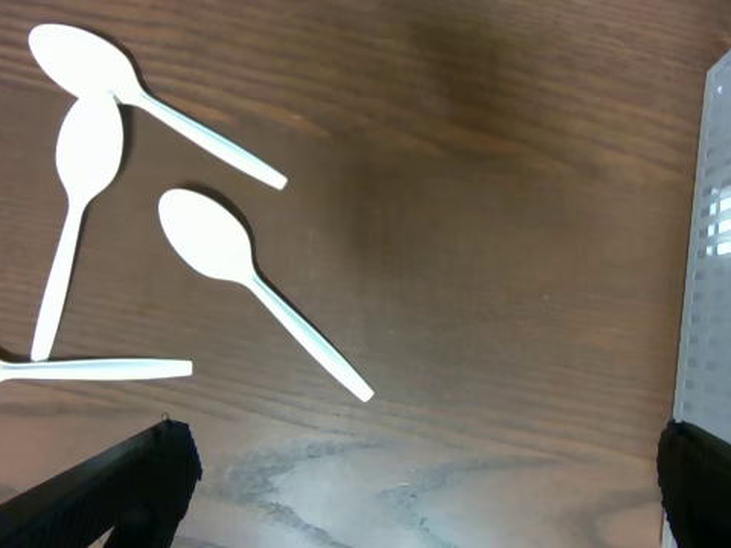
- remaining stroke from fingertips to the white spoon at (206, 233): 20.5 centimeters.
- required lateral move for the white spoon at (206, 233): Left.
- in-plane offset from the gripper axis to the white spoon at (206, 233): 12.9 centimeters left, 3.6 centimeters down.
